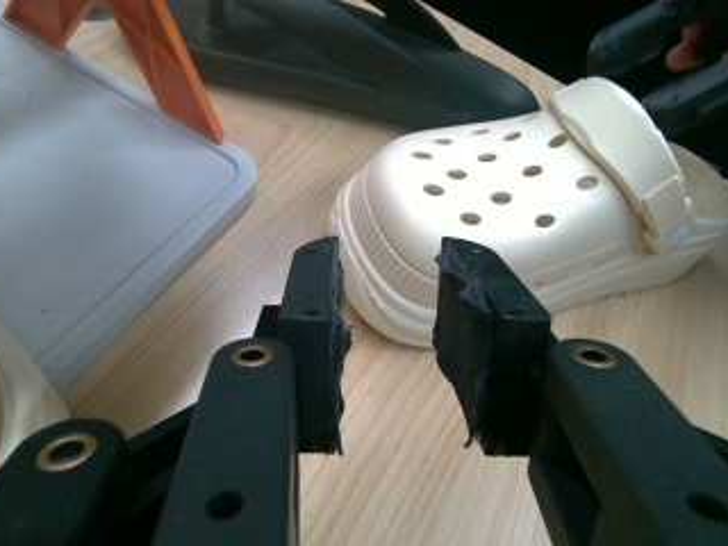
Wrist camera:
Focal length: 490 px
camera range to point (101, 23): 302 millimetres
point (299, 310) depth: 78 millimetres
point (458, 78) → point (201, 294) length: 226 millimetres
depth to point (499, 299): 83 millimetres
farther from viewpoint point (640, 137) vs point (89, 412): point (640, 137)
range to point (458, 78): 331 millimetres
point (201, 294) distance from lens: 215 millimetres
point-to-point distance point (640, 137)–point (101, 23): 315 millimetres
